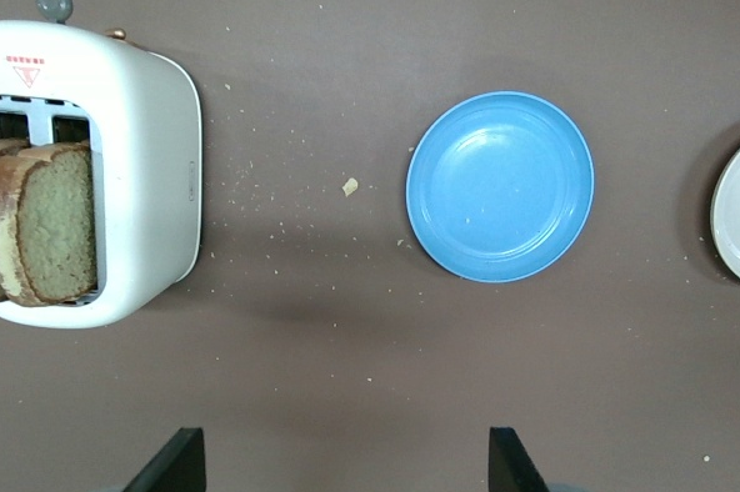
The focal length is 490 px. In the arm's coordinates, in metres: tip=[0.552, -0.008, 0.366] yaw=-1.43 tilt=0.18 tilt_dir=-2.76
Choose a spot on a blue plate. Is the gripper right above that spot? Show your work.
Blue plate: pixel (501, 174)
Where the gripper would land: (353, 224)
Offset right in the picture ≈ 0.159 m
Offset up in the picture ≈ 0.050 m
Picture right, in the arm's axes = (cos(yaw), sin(yaw)) = (cos(-1.43), sin(-1.43)) = (0.140, -0.990)
Picture up, in the arm's axes = (-sin(yaw), cos(yaw)) = (0.990, 0.140)
Move = offset right · picture right + offset up · picture up = 0.159 · (0.140, -0.990) + 0.050 · (0.990, 0.140) = (0.072, -0.150) m
Target = tip + move = (0.552, -0.008) + (0.072, -0.150) = (0.624, -0.158) m
Length of the move = √(0.072² + (-0.150)²) = 0.166 m
Lined up (within 0.02 m)? 0.166 ≥ 0.02, so no
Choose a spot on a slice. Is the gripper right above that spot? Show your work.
Slice: pixel (40, 196)
Where the gripper would land: (353, 224)
Offset right in the picture ≈ -0.195 m
Offset up in the picture ≈ 0.066 m
Picture right, in the arm's axes = (cos(yaw), sin(yaw)) = (cos(-1.43), sin(-1.43)) = (0.140, -0.990)
Picture up, in the arm's axes = (-sin(yaw), cos(yaw)) = (0.990, 0.140)
Move = offset right · picture right + offset up · picture up = -0.195 · (0.140, -0.990) + 0.066 · (0.990, 0.140) = (0.038, 0.202) m
Target = tip + move = (0.552, -0.008) + (0.038, 0.202) = (0.590, 0.194) m
Length of the move = √(0.038² + 0.202²) = 0.206 m
Lined up (within 0.02 m)? 0.206 ≥ 0.02, so no
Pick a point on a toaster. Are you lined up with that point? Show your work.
Toaster: pixel (54, 81)
Where the gripper would land: (353, 224)
Offset right in the picture ≈ -0.198 m
Offset up in the picture ≈ 0.138 m
Picture right, in the arm's axes = (cos(yaw), sin(yaw)) = (cos(-1.43), sin(-1.43)) = (0.140, -0.990)
Picture up, in the arm's axes = (-sin(yaw), cos(yaw)) = (0.990, 0.140)
Move = offset right · picture right + offset up · picture up = -0.198 · (0.140, -0.990) + 0.138 · (0.990, 0.140) = (0.109, 0.215) m
Target = tip + move = (0.552, -0.008) + (0.109, 0.215) = (0.661, 0.207) m
Length of the move = √(0.109² + 0.215²) = 0.241 m
Lined up (within 0.02 m)? 0.241 ≥ 0.02, so no
